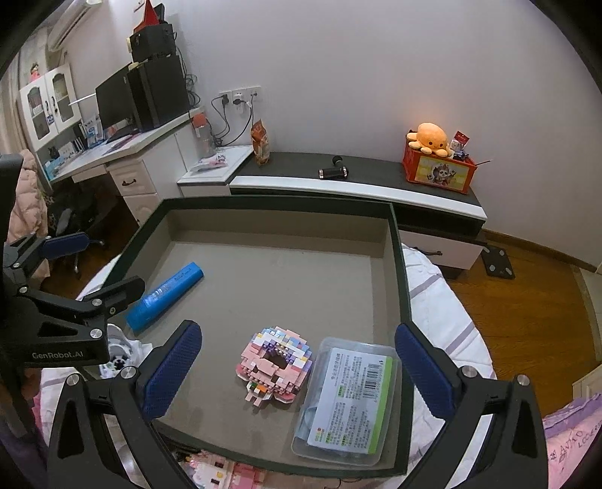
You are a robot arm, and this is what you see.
Question: What is the direct line distance between the tray at (x=399, y=271) and the brick model at (x=274, y=363)? Give it in m.
Answer: 0.121 m

Question: How far from the camera would you say the brick model at (x=274, y=363) is? Give it in m.
Answer: 0.161 m

Question: What's the depth of the tray at (x=399, y=271) in this frame? Give it in m.
Answer: 0.174 m

Question: How much distance separates the camera from the spot at pixel (x=394, y=259)? Give it in m.
Answer: 0.188 m

Question: How far from the camera would you say the plastic case at (x=348, y=403) is? Give it in m.
Answer: 0.124 m

